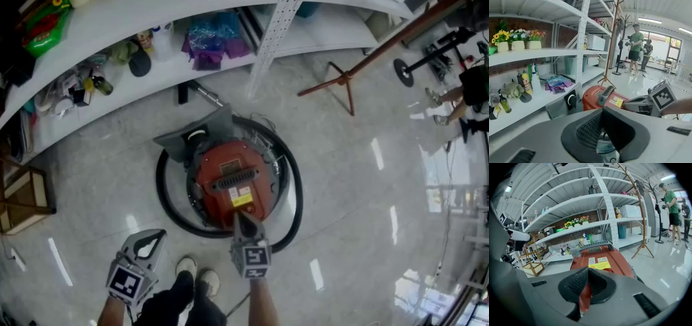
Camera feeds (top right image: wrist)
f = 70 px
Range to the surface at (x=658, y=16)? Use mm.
In this image, the depth of the surface at (x=658, y=16) is roughly 1504 mm.

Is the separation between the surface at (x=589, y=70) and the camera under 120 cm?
No.

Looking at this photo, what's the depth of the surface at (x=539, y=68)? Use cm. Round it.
The depth of the surface at (x=539, y=68) is 104 cm.

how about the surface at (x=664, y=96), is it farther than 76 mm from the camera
Yes.

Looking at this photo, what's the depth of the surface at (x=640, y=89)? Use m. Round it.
The range from the camera to the surface at (x=640, y=89) is 1.26 m.

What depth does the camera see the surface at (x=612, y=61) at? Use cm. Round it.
Looking through the camera, the surface at (x=612, y=61) is about 233 cm away.

